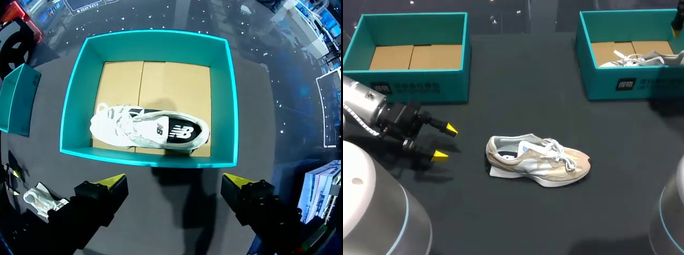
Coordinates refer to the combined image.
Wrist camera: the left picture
Distance between the surface at (x=71, y=105) and the white shoe @ (x=148, y=128) please
Report lengths in m. Answer: approximately 0.196 meters
Distance between the surface at (x=101, y=63) and the surface at (x=160, y=80) please
Report lengths in m. Answer: approximately 0.216 meters
Distance between the surface at (x=268, y=175) and the surface at (x=281, y=71) please
Report lengths in m. Answer: approximately 0.480 meters
Distance between the surface at (x=107, y=59) and the surface at (x=85, y=120) please
Report lengths in m. Answer: approximately 0.212 meters
Depth estimate for the white shoe @ (x=148, y=128), please. Report lengths in m. Answer: approximately 0.265 meters
Which is closer to the camera if you compare the surface at (x=71, y=105) and the surface at (x=268, y=175)? Answer: the surface at (x=71, y=105)
Say whether the surface at (x=85, y=120) sits closer to the lens than the surface at (x=281, y=71) does. Answer: yep
how far away is the surface at (x=160, y=80) from the camera in this shot
Report lengths in m. Answer: approximately 0.375 meters
